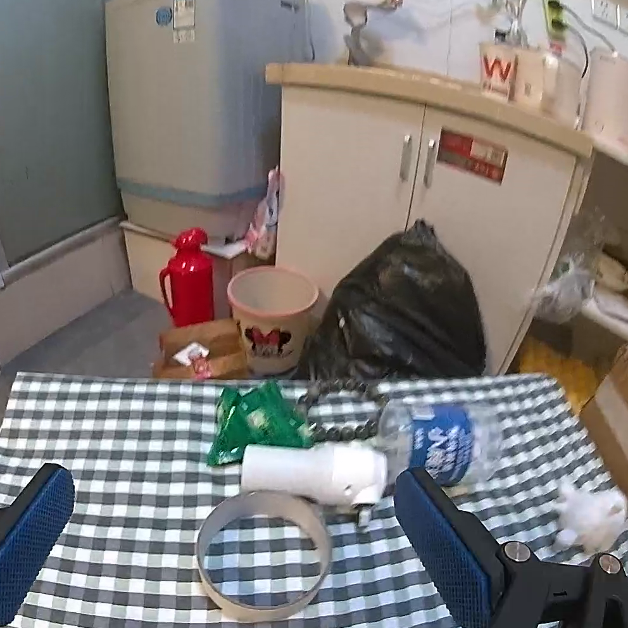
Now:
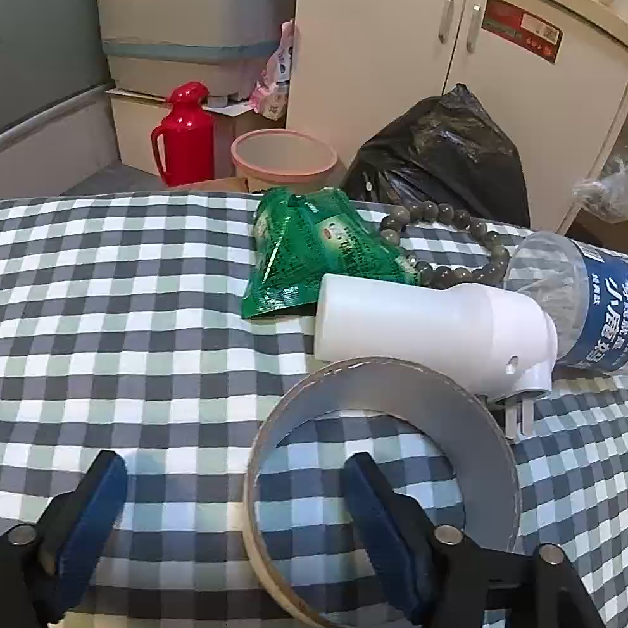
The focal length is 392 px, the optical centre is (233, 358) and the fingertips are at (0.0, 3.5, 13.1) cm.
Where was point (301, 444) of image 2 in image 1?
[230, 530]
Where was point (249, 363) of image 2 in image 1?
[208, 490]
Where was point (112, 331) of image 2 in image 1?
[138, 471]
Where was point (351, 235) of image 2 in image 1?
[267, 419]
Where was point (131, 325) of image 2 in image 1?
[148, 468]
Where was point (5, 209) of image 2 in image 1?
[67, 384]
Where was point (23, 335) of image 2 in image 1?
[88, 468]
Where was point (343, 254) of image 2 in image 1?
[261, 431]
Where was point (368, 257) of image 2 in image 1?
[278, 431]
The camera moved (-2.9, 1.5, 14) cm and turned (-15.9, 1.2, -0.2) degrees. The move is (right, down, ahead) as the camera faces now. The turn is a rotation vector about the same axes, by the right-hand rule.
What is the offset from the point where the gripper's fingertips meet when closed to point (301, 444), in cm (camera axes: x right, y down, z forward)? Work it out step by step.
Match in image 1: (230, 530)
Lens distortion: small
Without the rotation = (230, 530) rotated by (15.9, -1.2, 0.2) degrees = (222, 412)
Disparity in x = 222 − 301 = -79 px
Pixels from centre = 222 − 233 = -11 px
Depth = (focal length × move right − pixels from centre × move ahead) ÷ disparity = (392 × (-2.9) − (-11) × 14) ÷ (-79) = (-1136.8 − (-154)) ÷ (-79) = -982.8 ÷ (-79) = 12.4 cm
Right of the camera = (x − centre x) × depth ÷ focal length = (301 − 233) × 12.4 ÷ 392 = 2.2 cm
Down from the camera = (y − centre y) × depth ÷ focal length = (444 − 358) × 12.4 ÷ 392 = 2.7 cm
From the fingertips = (right, down, depth) − fingertips = (2.2, 2.7, 12.4) − (0.0, 3.5, 13.1) = (2.2, -0.8, -0.7) cm
Between the fingers? maybe
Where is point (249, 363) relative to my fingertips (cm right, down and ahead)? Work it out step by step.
Match in image 1: (208, 490)
Lens distortion: small
Without the rotation = (208, 490) rotated by (15.9, -1.2, 0.2) degrees = (201, 377)
Disparity in x = 201 − 249 = -48 px
Pixels from centre = 201 − 233 = -32 px
Depth = (focal length × move right − pixels from centre × move ahead) ÷ disparity = (392 × (-2.9) − (-32) × 14) ÷ (-48) = (-1136.8 − (-448)) ÷ (-48) = -688.8 ÷ (-48) = 14.3 cm
Right of the camera = (x − centre x) × depth ÷ focal length = (249 − 233) × 14.3 ÷ 392 = 0.6 cm
Down from the camera = (y − centre y) × depth ÷ focal length = (363 − 358) × 14.3 ÷ 392 = 0.2 cm
From the fingertips = (right, down, depth) − fingertips = (0.6, 0.2, 14.3) − (0.0, 3.5, 13.1) = (0.6, -3.3, 1.2) cm
Between the fingers? no
